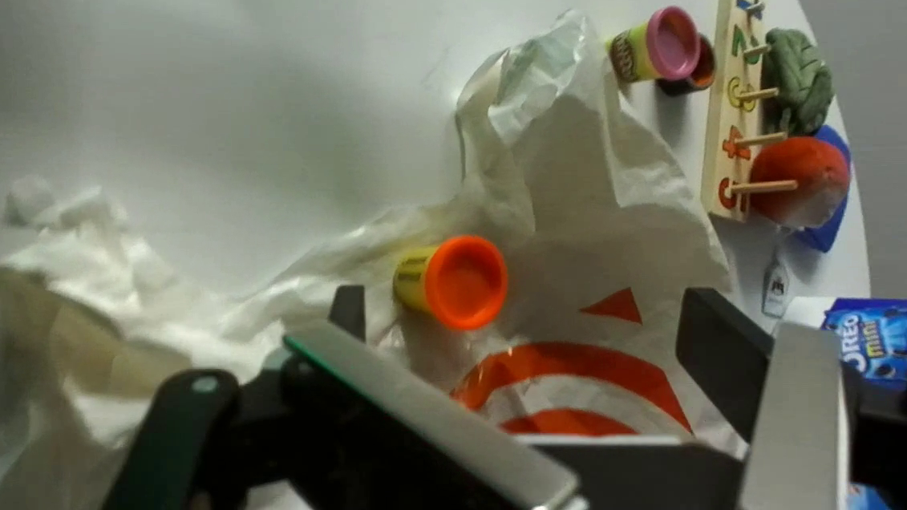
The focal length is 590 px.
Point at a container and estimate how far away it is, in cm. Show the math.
Position in the image: (451, 282)
Edges: (406, 254), (504, 301)
Apparent size = sqrt((504 - 406)^2 + (301 - 254)^2) = 109 px
Real size ≈ 6.2 cm
Distance = focal length * real size / apparent size = 590 * 6.2 / 109 = 33.6 cm
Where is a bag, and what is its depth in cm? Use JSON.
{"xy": [602, 230], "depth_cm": 37.1}
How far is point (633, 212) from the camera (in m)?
0.361
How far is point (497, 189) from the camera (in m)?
0.351
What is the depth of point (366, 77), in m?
0.352
